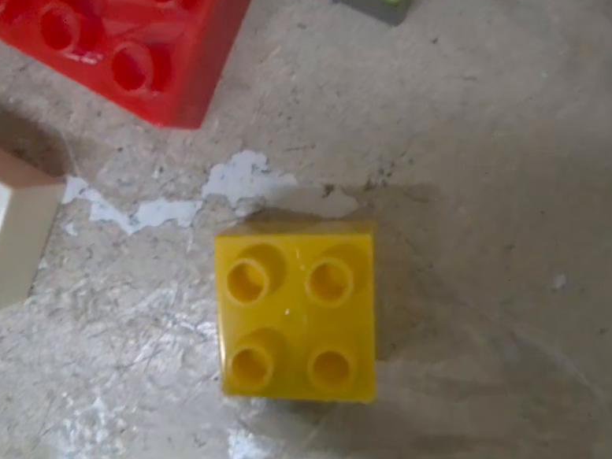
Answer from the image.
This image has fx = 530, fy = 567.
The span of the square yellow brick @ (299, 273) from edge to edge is 3.1 cm.
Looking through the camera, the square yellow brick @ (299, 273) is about 10.3 cm away.
